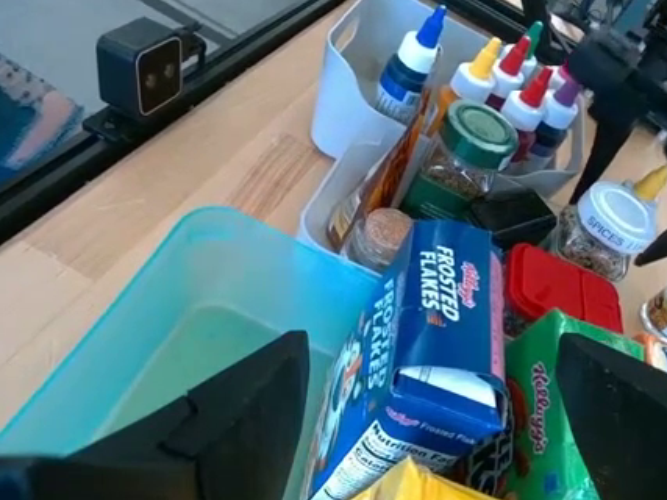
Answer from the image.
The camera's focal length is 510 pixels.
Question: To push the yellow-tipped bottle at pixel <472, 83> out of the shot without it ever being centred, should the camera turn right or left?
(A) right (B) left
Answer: B

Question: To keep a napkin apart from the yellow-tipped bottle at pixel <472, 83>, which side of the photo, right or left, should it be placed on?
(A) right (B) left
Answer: B

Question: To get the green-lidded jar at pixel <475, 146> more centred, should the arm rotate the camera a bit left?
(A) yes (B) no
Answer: B

